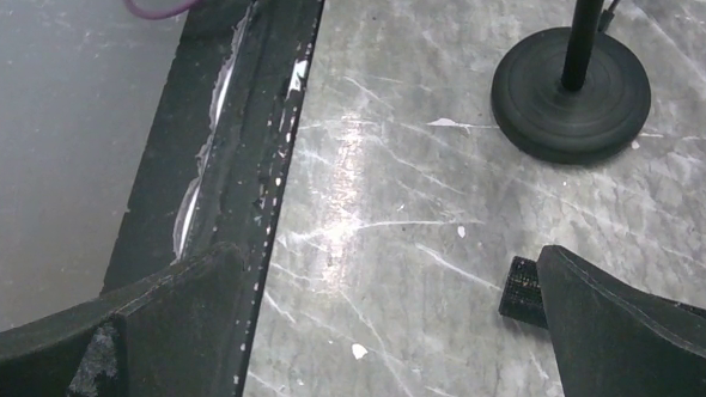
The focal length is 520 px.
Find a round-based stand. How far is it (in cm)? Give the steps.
Position in the image: (566, 127)
Edge pixels: (492, 95), (650, 95)
Apparent span = 650 - 492 = 158 px
Real span ≈ 11.4 cm
Depth = focal length · real span / apparent span = 520 · 11.4 / 158 = 37.5 cm
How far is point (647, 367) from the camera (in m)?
0.08
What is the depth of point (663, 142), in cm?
37.6
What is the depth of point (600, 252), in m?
0.35
